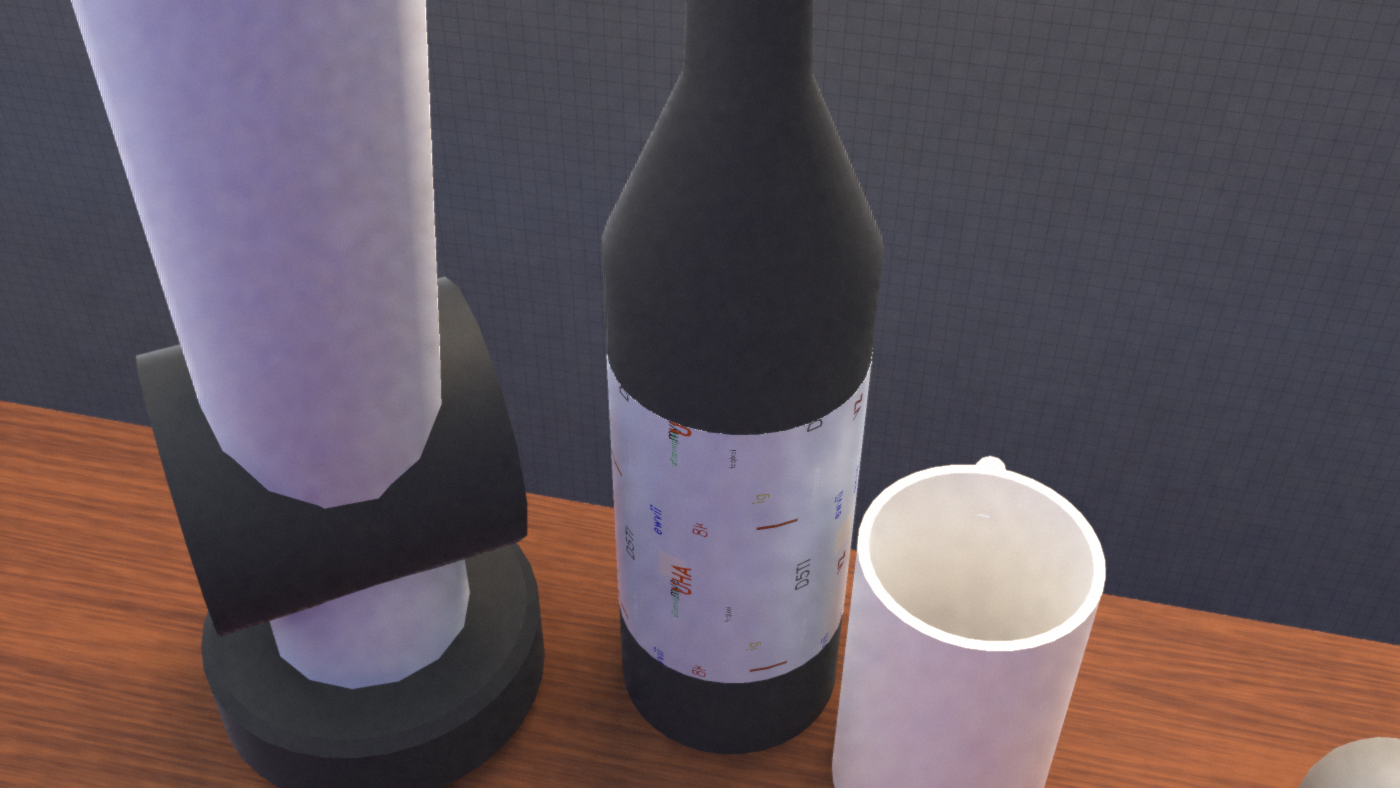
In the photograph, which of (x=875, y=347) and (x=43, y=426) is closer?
(x=43, y=426)

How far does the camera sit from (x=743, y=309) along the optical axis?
36.6cm

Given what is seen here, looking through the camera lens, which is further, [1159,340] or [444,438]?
[1159,340]

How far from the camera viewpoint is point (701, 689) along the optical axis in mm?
471

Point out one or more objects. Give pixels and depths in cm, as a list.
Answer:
- mug [973, 586]: 47.0 cm

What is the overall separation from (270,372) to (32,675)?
9.50 inches

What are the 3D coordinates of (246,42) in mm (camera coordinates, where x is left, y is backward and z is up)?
(78, -253, 61)

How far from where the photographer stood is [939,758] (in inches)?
16.72

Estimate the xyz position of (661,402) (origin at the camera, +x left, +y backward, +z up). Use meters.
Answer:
(0.010, -0.393, -0.002)

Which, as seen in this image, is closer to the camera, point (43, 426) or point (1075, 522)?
point (1075, 522)

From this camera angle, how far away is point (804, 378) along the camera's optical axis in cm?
38.3

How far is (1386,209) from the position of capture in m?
0.66

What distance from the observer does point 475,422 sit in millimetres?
416

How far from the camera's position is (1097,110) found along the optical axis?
656mm

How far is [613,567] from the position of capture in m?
0.55

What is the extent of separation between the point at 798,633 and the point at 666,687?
51mm

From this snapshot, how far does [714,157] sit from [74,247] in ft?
2.07

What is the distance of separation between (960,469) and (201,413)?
0.713 ft
